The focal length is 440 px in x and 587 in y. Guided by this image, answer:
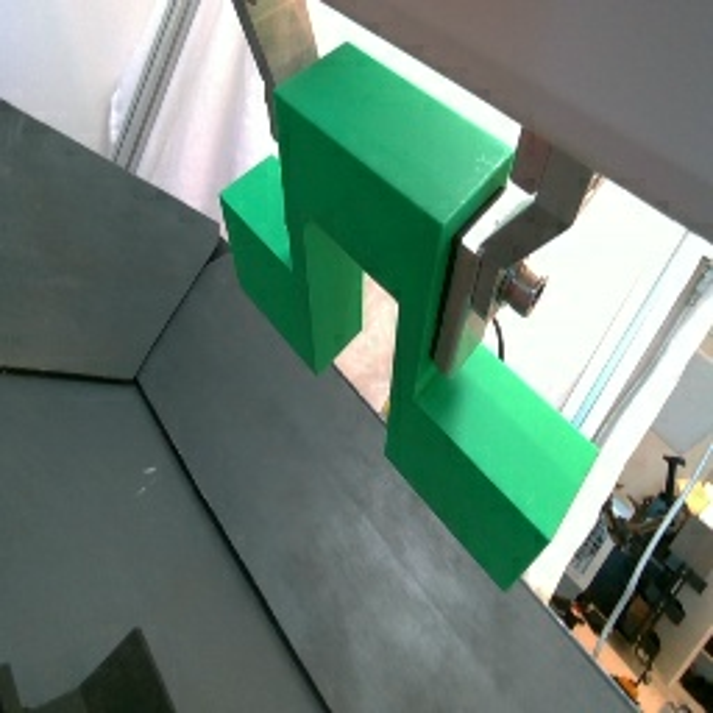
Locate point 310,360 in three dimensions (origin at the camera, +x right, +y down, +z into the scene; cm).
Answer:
(-1.7, 0.0, 19.4)

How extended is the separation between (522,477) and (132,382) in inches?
20.97

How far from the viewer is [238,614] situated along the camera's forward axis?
400 millimetres

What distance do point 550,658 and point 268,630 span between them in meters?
0.263

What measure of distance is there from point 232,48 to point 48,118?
0.395m

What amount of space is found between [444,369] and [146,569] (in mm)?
341

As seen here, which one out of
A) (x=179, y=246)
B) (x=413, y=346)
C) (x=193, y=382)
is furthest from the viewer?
(x=179, y=246)

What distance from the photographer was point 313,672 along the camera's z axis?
0.391 metres

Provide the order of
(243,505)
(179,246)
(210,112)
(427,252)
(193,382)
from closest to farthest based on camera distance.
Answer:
(427,252) < (243,505) < (193,382) < (179,246) < (210,112)

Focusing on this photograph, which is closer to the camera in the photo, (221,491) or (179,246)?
(221,491)

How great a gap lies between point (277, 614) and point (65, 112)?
85.8 centimetres

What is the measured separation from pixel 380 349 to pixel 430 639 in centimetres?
30.5

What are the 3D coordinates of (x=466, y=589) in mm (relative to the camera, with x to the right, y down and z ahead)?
(117, 171, 430)

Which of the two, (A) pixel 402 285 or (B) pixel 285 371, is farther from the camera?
(B) pixel 285 371

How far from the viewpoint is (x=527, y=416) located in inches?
5.57

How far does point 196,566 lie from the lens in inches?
16.08

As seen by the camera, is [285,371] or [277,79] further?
[285,371]

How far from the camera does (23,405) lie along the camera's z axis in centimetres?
41.4

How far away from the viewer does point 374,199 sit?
0.114 metres

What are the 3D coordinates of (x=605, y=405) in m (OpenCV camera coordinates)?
(0.278, 0.037, 0.467)

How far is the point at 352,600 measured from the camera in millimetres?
422

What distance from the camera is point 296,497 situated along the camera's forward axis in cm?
47.5

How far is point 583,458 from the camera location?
135mm
